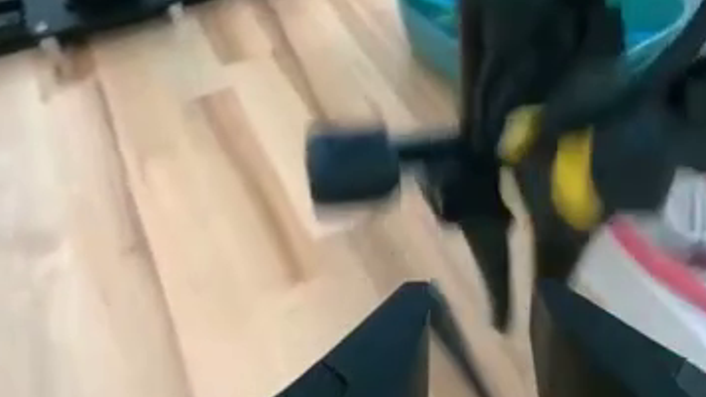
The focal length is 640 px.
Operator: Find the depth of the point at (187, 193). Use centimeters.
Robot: 45.1 centimeters.
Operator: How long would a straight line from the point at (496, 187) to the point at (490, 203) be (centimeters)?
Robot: 0.7 centimeters.
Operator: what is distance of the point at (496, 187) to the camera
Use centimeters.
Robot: 24.7 centimeters.
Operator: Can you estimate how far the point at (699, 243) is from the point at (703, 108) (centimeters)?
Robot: 19.3 centimeters.
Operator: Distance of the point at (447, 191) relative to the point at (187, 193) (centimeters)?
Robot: 25.2 centimeters.
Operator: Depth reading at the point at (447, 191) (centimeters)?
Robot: 24.7 centimeters.
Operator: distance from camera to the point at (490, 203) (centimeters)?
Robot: 24.7 centimeters.
